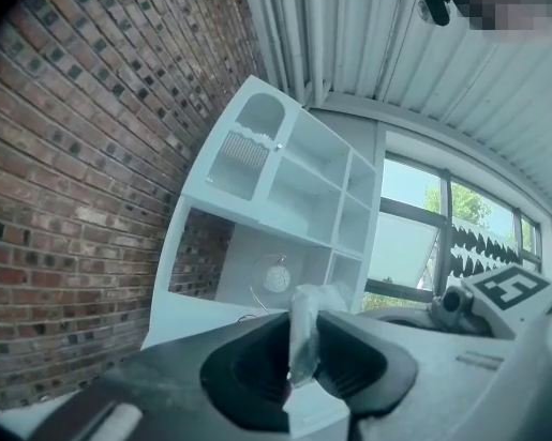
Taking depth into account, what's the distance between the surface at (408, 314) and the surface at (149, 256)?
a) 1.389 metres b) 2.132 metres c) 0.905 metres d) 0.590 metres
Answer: c) 0.905 metres
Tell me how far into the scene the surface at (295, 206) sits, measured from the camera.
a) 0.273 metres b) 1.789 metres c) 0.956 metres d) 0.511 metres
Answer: c) 0.956 metres
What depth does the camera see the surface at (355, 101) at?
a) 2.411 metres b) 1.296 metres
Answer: b) 1.296 metres
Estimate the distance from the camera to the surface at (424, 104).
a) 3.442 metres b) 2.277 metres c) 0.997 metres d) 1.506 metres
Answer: c) 0.997 metres
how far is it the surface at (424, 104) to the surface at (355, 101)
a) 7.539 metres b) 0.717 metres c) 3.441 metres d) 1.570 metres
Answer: b) 0.717 metres
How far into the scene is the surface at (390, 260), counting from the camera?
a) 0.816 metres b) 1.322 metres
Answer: b) 1.322 metres
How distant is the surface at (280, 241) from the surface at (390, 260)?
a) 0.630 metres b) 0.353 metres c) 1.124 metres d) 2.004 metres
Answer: c) 1.124 metres
